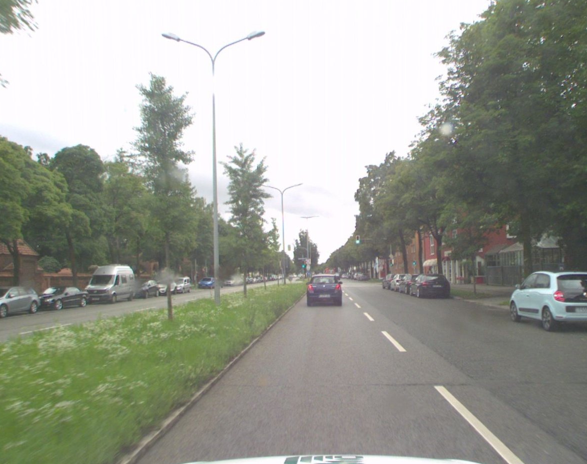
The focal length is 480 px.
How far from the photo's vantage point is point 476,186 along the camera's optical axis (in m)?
20.5

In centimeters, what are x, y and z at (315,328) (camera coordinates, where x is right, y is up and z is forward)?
(64, -271, 1346)

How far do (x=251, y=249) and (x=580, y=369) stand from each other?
17.0 meters

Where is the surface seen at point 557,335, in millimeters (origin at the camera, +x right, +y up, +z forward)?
(6347, -2452, 11183)

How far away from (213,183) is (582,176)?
48.2ft

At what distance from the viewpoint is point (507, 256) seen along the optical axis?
41502 mm

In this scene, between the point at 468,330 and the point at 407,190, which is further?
the point at 407,190

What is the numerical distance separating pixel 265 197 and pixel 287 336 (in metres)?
13.6

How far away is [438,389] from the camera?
240 inches

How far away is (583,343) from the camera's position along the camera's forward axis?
9795mm

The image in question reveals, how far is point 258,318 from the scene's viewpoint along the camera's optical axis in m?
12.6

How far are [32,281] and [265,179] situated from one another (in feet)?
104

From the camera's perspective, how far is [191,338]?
8427mm

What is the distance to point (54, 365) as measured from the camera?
274 inches

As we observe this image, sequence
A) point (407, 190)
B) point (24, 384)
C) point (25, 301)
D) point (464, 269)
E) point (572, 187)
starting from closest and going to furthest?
point (24, 384) < point (572, 187) < point (25, 301) < point (407, 190) < point (464, 269)

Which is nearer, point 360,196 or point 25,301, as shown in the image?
point 25,301

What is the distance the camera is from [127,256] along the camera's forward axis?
2494 inches

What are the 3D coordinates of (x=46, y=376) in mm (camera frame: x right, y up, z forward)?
(-2877, -1676, 5700)

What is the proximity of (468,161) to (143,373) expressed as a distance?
1635cm

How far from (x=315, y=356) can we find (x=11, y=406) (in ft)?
17.4

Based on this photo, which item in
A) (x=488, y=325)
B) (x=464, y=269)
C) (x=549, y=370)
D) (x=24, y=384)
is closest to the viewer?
(x=24, y=384)

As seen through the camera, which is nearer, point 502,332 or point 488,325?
point 502,332

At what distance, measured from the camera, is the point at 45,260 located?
50.9 meters
